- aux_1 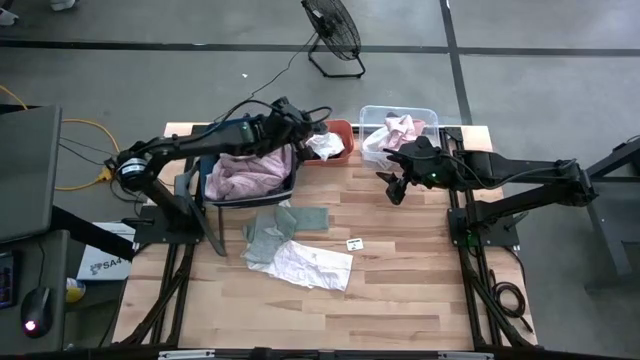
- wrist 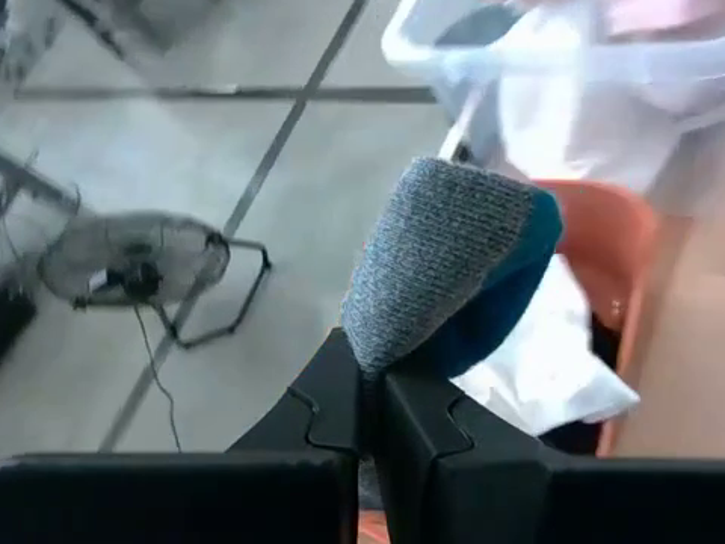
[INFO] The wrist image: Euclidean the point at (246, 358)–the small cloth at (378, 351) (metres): 1.506
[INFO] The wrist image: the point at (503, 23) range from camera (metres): 0.348
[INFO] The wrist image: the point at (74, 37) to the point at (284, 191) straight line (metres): 3.094
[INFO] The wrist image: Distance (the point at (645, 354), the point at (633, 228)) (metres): 0.078
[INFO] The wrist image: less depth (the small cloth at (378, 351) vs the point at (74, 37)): small cloth at (378, 351)
